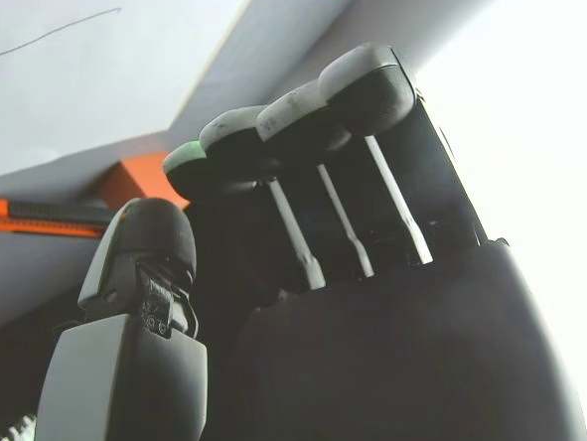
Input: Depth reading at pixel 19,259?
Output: 370 millimeters
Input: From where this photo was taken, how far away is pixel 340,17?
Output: 344 millimeters
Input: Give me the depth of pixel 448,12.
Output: 287 millimeters
